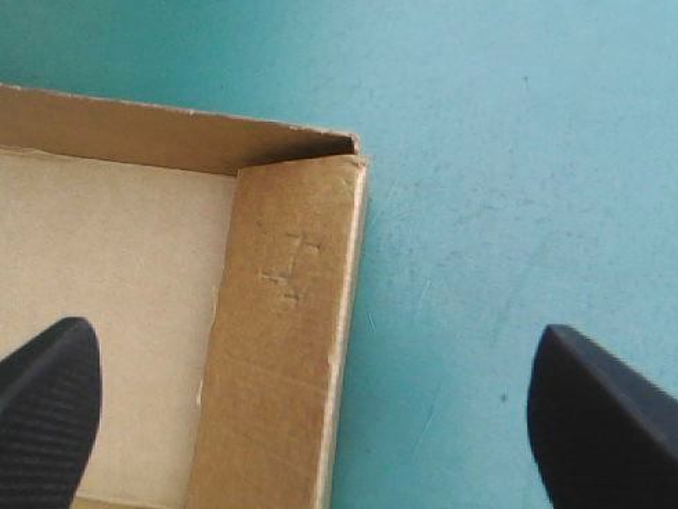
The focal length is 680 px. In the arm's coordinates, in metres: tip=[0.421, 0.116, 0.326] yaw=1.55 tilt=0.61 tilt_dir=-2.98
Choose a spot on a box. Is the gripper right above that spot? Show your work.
Box: pixel (201, 234)
Going straight down, the gripper lands at: (364, 359)
Gap right in the picture: about -0.087 m
Gap up in the picture: about 0.063 m
Picture right, in the arm's axes = (cos(yaw), sin(yaw)) = (cos(1.55), sin(1.55)) = (0.021, 1.000)
Picture up, in the arm's axes = (-sin(yaw), cos(yaw)) = (-1.000, 0.021)
Move = gap right * picture right + gap up * picture up = -0.087 * (0.021, 1.000) + 0.063 * (-1.000, 0.021) = (-0.065, -0.086) m
Goal = tip + move = (0.421, 0.116) + (-0.065, -0.086) = (0.356, 0.030) m
Distance to move = sqrt((-0.065)^2 + (-0.086)^2) = 0.108 m
Lined up (within 0.02 m)? 0.108 >= 0.02, so no
